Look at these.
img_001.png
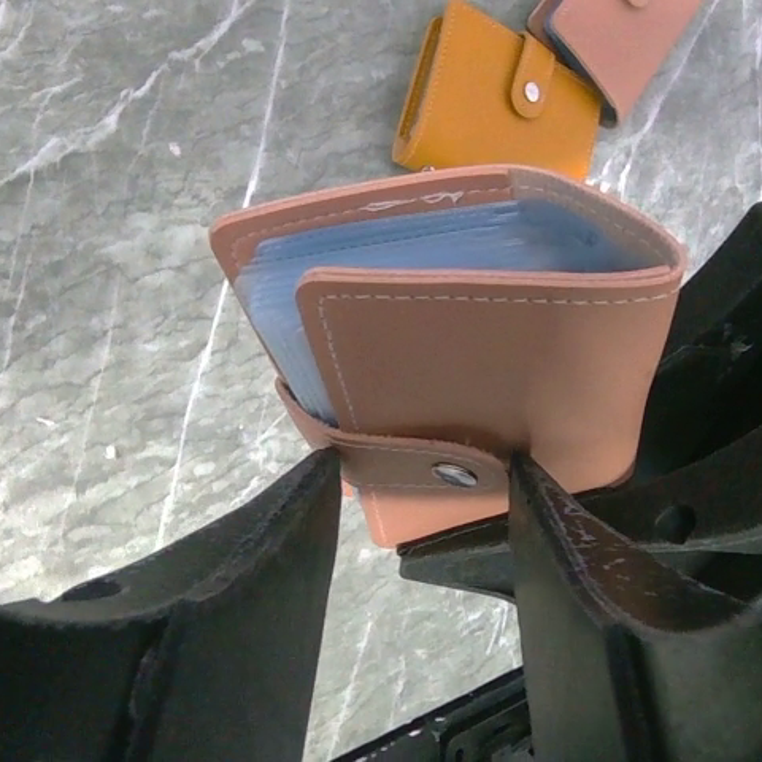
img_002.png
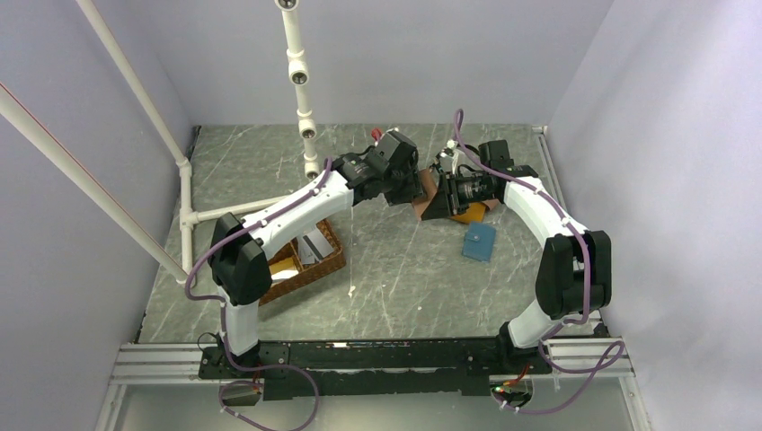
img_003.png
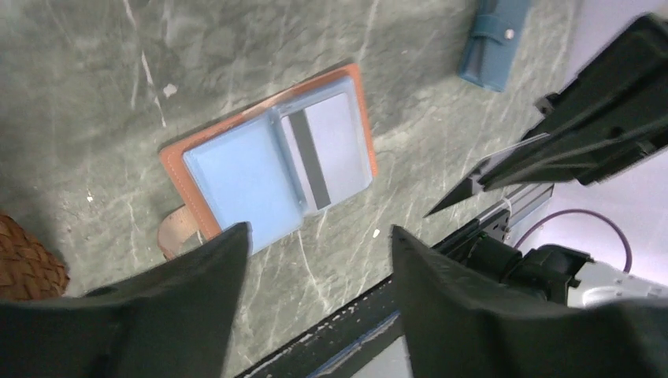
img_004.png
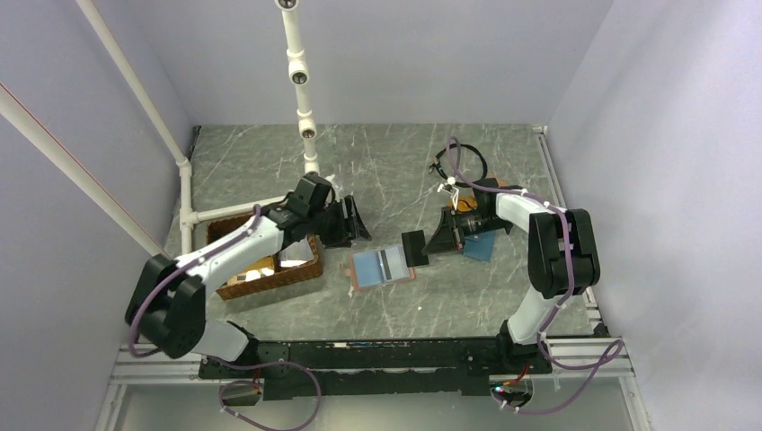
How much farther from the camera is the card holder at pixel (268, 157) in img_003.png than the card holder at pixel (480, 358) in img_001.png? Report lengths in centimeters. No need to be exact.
12

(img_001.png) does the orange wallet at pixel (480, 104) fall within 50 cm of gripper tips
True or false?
True.

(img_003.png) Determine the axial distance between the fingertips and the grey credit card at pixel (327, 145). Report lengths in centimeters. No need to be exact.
11

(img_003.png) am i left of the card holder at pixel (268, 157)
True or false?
False.

